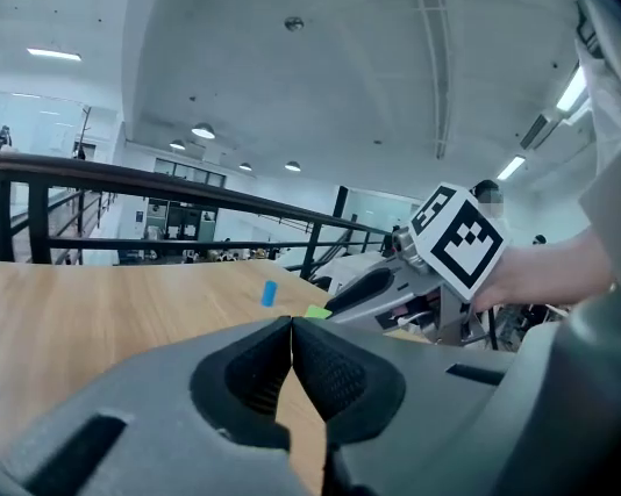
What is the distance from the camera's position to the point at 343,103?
2973mm

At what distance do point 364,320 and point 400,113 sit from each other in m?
4.329

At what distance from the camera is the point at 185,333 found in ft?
0.838

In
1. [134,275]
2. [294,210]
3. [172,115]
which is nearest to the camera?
[134,275]

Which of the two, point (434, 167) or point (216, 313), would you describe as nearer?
point (216, 313)

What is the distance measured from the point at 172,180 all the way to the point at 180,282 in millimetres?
342

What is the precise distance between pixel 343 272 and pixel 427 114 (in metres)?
3.871

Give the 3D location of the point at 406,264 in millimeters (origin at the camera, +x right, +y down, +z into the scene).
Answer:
(103, 18, 180)

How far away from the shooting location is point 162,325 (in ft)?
0.800

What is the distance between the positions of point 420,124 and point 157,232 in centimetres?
894.1

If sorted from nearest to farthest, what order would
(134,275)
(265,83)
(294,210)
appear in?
(134,275) < (294,210) < (265,83)

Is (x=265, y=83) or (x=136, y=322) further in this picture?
(x=265, y=83)

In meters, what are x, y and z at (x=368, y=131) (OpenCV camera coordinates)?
(1.530, -2.903, 3.855)

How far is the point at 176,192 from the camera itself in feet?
1.536

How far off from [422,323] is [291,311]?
336 mm

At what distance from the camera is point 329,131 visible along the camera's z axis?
4165 mm

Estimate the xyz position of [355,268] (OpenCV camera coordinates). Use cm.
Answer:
(27.5, 13.0, 107.7)

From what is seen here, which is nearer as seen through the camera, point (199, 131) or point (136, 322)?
point (136, 322)

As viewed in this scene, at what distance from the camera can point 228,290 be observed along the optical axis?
0.444 m

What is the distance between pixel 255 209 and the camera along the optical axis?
785 mm

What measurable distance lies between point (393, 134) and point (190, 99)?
5.113m

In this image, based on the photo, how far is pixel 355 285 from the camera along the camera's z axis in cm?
22.9

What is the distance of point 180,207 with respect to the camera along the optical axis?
5.856 metres
